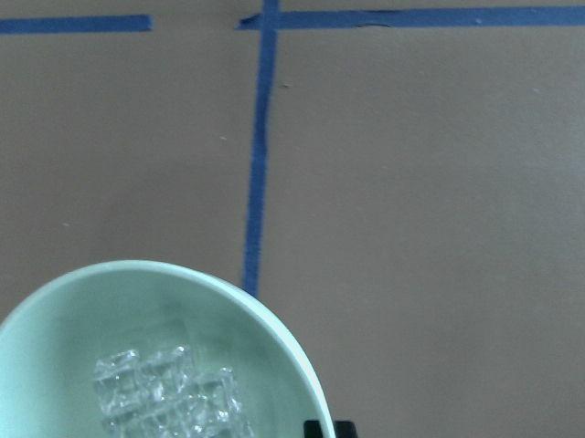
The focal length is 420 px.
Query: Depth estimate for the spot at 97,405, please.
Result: 7.4 inches.
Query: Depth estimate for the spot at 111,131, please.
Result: 10.2 inches.
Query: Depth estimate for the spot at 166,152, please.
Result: 10.0 inches.
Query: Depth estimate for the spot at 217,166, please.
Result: 9.8 inches.
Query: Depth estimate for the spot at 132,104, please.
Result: 10.1 inches.
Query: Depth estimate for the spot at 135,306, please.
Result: 7.3 inches.
